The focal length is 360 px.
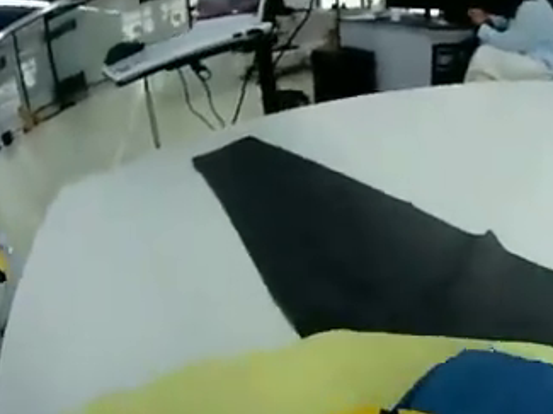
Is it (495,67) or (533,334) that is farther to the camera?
(495,67)

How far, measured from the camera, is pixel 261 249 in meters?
0.263

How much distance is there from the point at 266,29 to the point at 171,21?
6.384 meters

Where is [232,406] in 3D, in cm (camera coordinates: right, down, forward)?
(-2.7, 9.6, 16.0)

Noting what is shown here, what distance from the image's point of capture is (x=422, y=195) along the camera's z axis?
28.9cm

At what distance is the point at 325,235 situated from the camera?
0.262 meters

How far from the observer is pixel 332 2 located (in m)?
5.642

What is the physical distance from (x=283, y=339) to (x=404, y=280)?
81 mm

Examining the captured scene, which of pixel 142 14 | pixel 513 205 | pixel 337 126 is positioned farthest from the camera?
pixel 142 14

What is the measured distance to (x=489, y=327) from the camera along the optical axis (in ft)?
0.527

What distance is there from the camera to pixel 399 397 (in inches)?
5.62

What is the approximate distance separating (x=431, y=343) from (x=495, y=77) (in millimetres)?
1900

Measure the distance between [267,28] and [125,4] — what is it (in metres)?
6.587

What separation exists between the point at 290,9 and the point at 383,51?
1123mm

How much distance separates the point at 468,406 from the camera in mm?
117

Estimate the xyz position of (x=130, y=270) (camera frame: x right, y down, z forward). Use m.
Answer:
(-0.122, 0.047, 0.276)

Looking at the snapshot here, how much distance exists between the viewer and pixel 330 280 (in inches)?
8.71

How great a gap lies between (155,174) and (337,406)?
1.168 ft

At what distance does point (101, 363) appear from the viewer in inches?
7.88

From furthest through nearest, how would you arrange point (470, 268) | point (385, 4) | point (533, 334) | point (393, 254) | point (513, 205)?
1. point (385, 4)
2. point (513, 205)
3. point (393, 254)
4. point (470, 268)
5. point (533, 334)

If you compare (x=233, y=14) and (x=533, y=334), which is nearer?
(x=533, y=334)

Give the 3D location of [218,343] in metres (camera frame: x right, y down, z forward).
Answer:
(-0.037, 0.077, 0.198)

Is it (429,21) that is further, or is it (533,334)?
(429,21)
